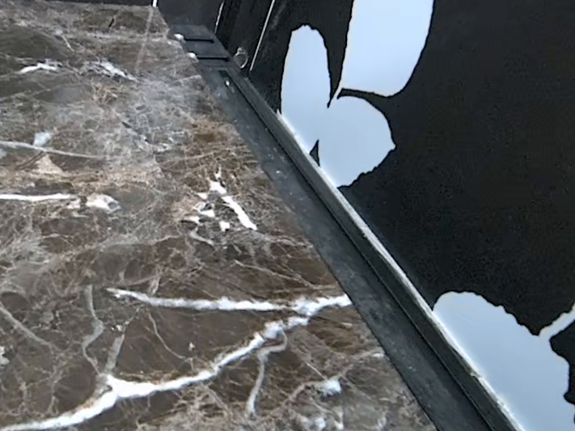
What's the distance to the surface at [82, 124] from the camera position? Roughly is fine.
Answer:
about 31 centimetres
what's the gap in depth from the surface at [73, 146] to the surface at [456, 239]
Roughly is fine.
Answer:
about 7 centimetres
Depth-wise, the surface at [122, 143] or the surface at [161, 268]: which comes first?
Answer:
the surface at [161, 268]
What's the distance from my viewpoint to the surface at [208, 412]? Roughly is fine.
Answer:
about 20 centimetres
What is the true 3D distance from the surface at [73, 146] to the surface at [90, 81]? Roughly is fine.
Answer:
about 7 centimetres
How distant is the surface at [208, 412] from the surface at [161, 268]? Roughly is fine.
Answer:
about 7 centimetres
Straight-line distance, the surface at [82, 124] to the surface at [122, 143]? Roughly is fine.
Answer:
about 3 centimetres
